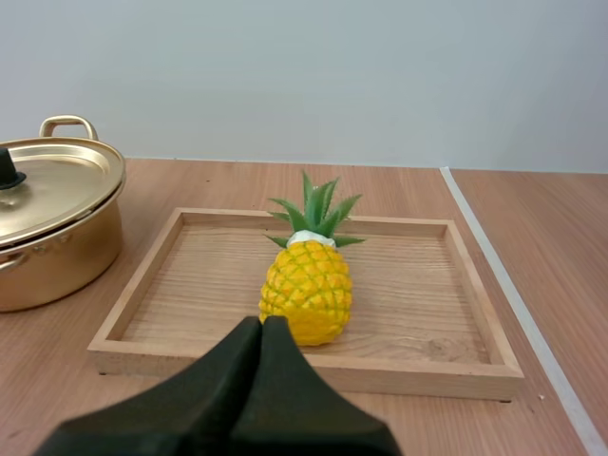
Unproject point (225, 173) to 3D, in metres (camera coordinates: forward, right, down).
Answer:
(0.455, -0.100, -0.072)

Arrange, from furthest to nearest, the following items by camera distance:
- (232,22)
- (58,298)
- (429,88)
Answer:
(429,88), (232,22), (58,298)

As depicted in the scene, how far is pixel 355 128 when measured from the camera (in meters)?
0.449

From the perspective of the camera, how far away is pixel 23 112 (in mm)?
456

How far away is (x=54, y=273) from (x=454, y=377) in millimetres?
281

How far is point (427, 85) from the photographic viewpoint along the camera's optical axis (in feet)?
1.365

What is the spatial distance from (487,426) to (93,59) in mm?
505

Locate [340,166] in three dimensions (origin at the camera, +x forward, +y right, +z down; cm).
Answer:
(47.3, 4.4, -8.3)

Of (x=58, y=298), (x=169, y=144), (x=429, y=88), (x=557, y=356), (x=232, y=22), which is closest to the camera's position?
(x=557, y=356)

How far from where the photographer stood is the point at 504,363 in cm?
21.7

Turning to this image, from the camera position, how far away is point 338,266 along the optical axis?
0.234 metres

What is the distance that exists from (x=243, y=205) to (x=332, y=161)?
14.2 cm

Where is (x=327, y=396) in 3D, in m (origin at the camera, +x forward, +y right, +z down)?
(0.066, 0.004, 0.030)

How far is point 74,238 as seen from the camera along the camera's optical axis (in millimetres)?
263

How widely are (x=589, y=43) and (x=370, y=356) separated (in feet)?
1.336

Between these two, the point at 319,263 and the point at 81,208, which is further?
the point at 81,208

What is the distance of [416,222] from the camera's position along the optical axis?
336mm

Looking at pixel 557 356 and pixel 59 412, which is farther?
pixel 557 356

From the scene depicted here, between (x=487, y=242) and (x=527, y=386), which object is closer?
(x=527, y=386)

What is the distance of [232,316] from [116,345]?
0.249 ft

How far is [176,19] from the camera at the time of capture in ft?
1.260

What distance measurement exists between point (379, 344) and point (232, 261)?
13.9cm

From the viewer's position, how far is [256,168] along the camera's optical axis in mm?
468
